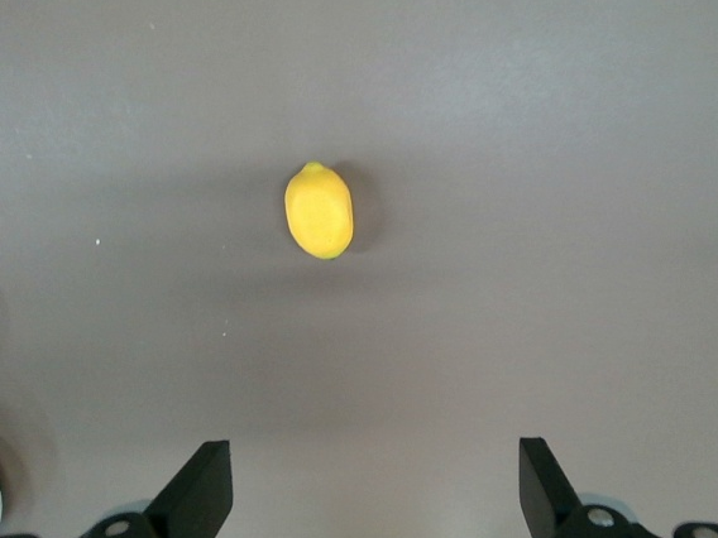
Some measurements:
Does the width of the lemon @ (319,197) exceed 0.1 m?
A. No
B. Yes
A.
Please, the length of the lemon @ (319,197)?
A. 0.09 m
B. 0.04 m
A.
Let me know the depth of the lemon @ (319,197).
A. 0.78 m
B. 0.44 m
B.
